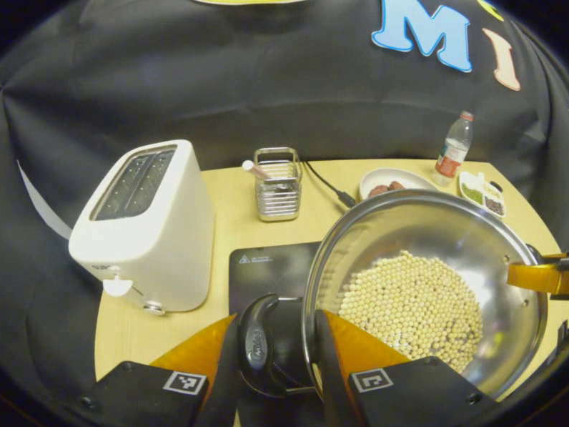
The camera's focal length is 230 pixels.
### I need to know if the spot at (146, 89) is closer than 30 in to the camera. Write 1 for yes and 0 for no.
1

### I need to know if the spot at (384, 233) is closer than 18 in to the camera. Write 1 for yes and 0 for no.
1

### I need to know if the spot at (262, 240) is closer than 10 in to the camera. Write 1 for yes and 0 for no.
0

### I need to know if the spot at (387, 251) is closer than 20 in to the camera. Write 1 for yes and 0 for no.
1

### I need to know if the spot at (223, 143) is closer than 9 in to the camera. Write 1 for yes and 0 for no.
0

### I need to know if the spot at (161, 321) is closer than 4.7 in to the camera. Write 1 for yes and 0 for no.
0

